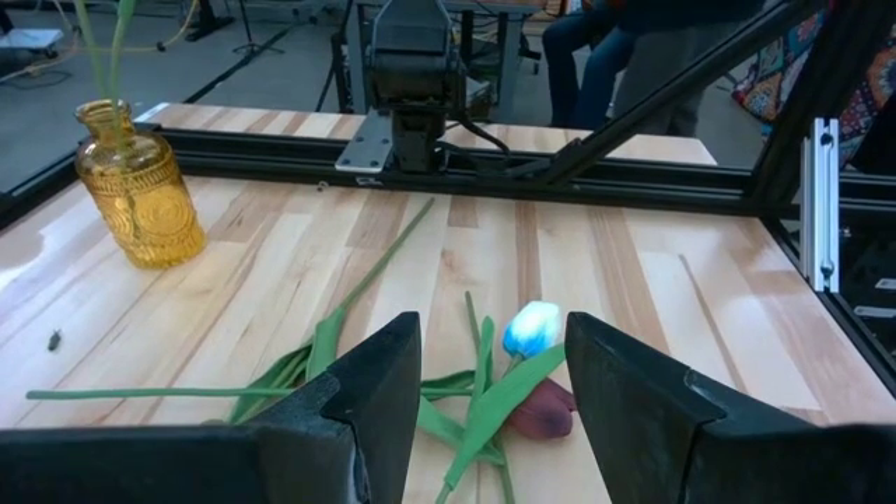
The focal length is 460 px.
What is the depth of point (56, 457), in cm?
3.6
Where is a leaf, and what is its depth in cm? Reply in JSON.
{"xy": [434, 422], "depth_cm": 26.1}
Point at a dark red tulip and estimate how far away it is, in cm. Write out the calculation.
Pixel: (539, 419)
Opposite edges: (530, 438), (563, 387)
Apparent size = sqrt((563 - 530)^2 + (438 - 387)^2) = 61 px
True size ≈ 3.4 cm
Depth = focal length * true size / apparent size = 460 * 3.4 / 61 = 25.6 cm
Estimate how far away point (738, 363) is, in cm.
31.9
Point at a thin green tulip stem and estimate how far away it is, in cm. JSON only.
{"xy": [116, 392], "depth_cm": 28.7}
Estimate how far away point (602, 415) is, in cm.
8.6
